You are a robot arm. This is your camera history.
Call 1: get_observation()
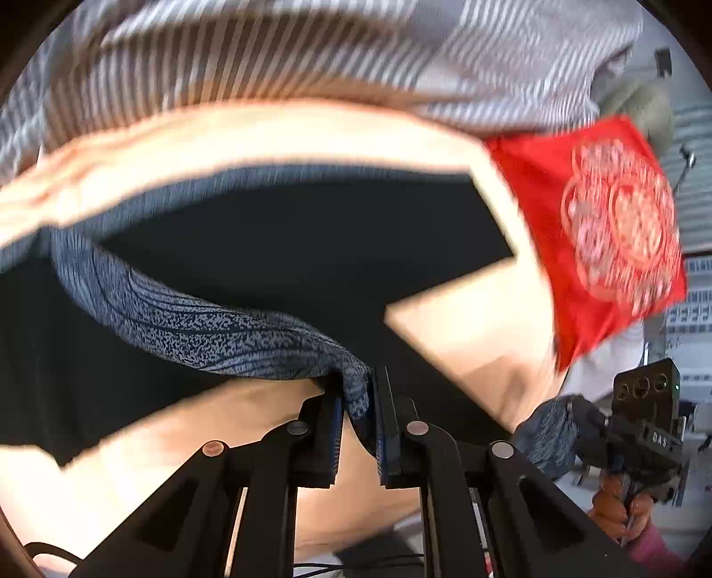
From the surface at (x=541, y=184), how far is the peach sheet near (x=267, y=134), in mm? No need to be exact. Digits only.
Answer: 393
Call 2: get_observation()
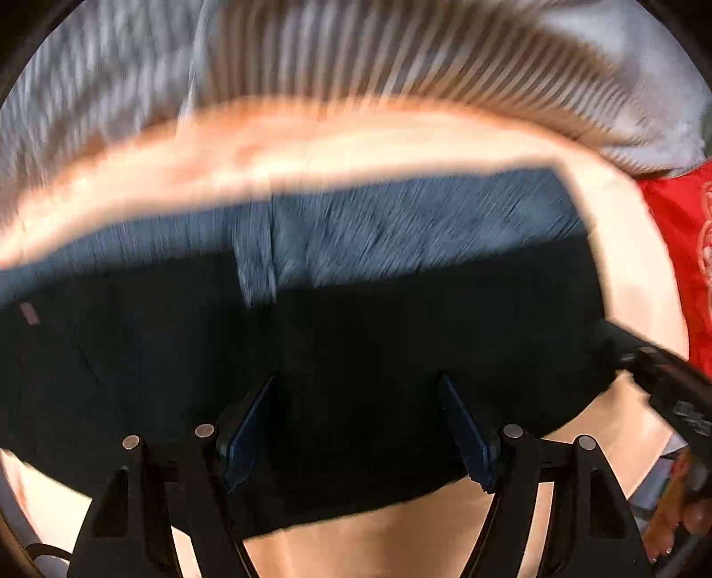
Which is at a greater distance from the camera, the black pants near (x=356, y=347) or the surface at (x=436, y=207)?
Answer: surface at (x=436, y=207)
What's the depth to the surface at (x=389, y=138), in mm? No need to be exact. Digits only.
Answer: 161
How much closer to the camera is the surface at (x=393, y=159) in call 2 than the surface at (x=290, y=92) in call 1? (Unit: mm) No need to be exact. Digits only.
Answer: 50
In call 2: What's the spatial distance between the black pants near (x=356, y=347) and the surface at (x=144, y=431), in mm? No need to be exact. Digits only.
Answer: 128
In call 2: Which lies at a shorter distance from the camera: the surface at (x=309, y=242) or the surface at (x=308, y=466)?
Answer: surface at (x=308, y=466)
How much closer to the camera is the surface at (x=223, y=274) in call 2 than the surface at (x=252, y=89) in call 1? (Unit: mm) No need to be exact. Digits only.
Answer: 52
